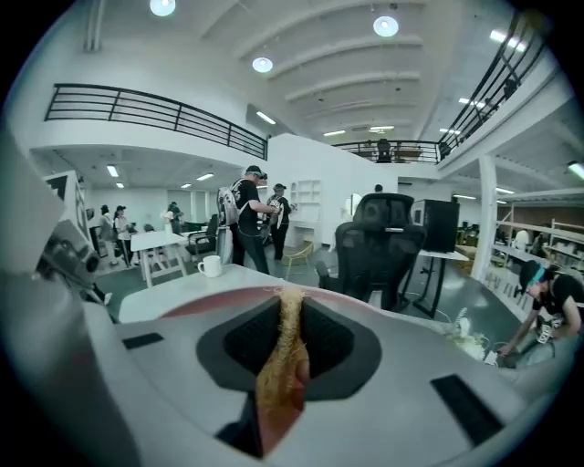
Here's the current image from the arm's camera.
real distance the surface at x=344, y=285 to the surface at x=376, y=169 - 3.26 metres.
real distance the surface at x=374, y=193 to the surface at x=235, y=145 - 4.21 metres.
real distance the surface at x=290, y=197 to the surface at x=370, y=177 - 2.18 metres.
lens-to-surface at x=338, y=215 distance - 3.36 metres.
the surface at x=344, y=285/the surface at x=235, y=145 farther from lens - The surface at x=235, y=145.
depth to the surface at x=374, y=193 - 0.58 metres.
